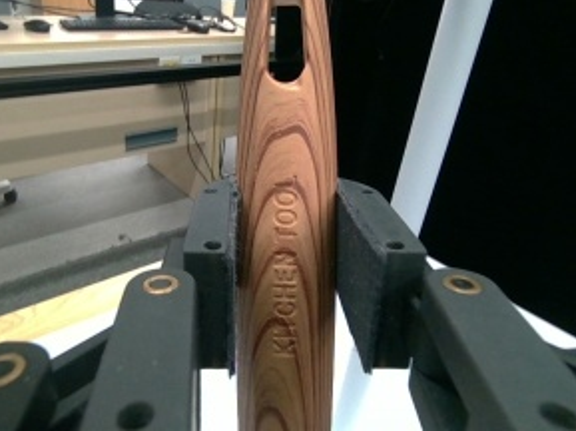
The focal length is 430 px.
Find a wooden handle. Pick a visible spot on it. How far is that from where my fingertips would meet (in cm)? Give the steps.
Where the fingertips would meet: pixel (276, 220), depth: about 11.4 cm
Wooden handle: pixel (288, 120), depth: about 9.5 cm
Forward = object depth - fingertip depth = 9.5 - 11.4 = -1.9 cm
Right of the fingertips: about 0.1 cm
Down from the fingertips: about -2.3 cm
Straight-line distance = sqrt(forward^2 + right^2 + down^2) = sqrt((-1.9)^2 + 0.1^2 + (-2.3)^2) = 3.0 cm
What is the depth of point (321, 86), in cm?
9.6
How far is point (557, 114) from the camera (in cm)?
94.2
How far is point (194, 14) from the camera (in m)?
1.855
